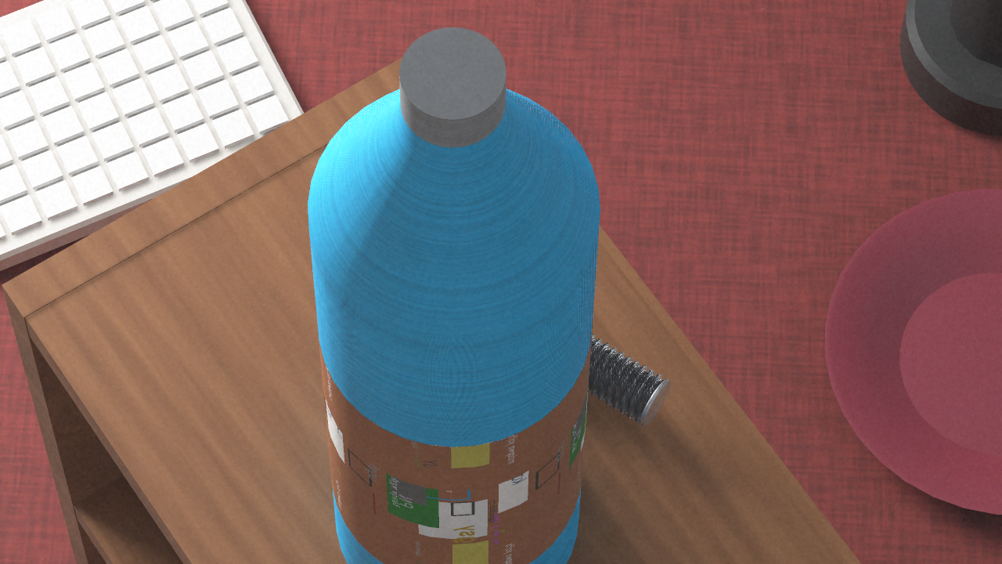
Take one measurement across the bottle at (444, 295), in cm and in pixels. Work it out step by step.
Physical size ~ 8.5 cm
Opposite edges: (315, 295), (593, 295)
Apparent size = 593 - 315 = 278 px
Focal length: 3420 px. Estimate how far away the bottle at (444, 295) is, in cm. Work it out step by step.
Depth = focal length * physical size / apparent size = 3420 * 8.5 / 278 = 104.6 cm
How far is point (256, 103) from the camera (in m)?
1.712
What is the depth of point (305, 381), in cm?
125.7
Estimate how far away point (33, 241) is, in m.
1.679
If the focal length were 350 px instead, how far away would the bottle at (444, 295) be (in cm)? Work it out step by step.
Depth = focal length * physical size / apparent size = 350 * 8.5 / 278 = 10.7 cm
